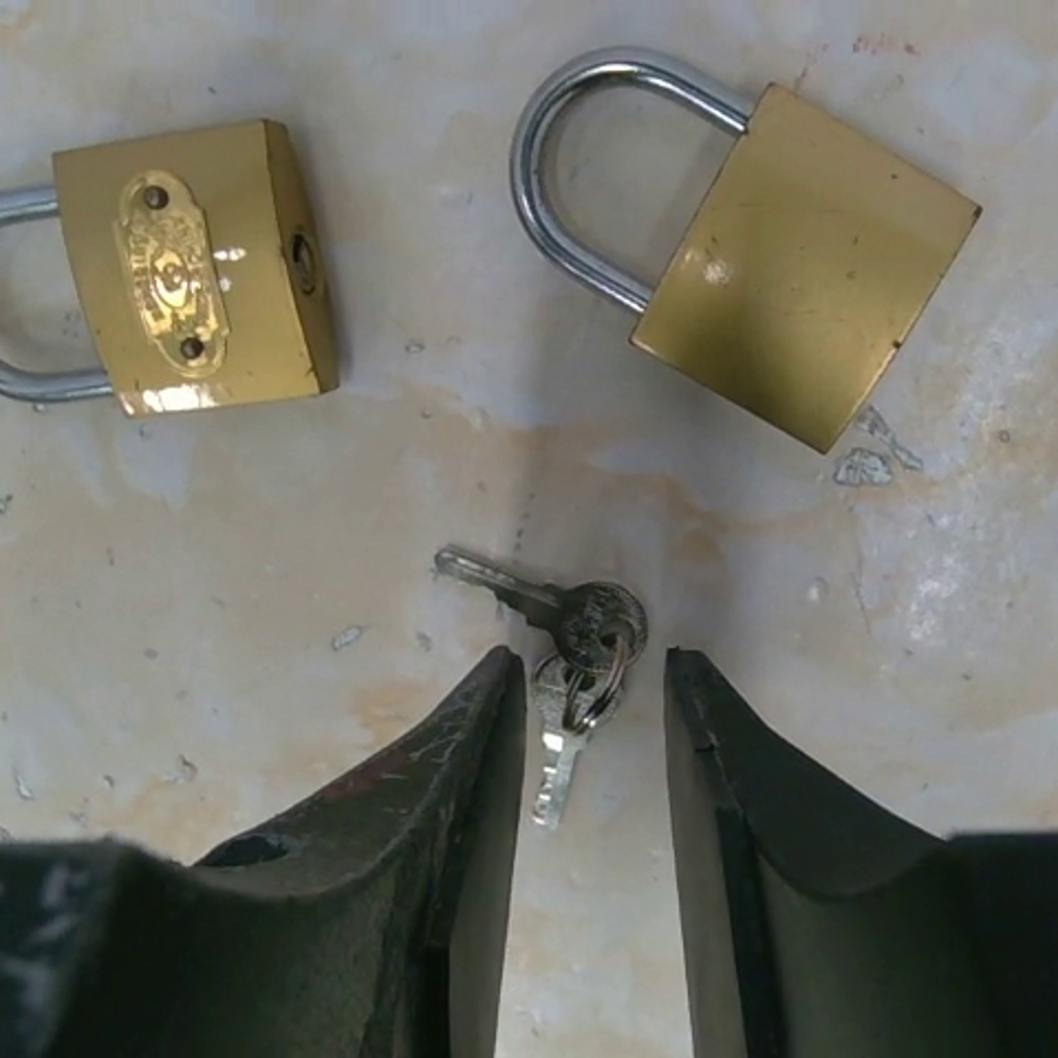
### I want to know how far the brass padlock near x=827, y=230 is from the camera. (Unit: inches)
Estimated at 4.7 inches.

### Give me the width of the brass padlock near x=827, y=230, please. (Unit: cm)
The brass padlock near x=827, y=230: about 3.6 centimeters.

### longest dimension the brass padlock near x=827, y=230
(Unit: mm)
My estimate is 59 millimeters.

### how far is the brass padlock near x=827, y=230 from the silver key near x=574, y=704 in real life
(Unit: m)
About 0.082 meters apart.

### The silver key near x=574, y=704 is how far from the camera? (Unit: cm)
Close to 15.5 centimeters.

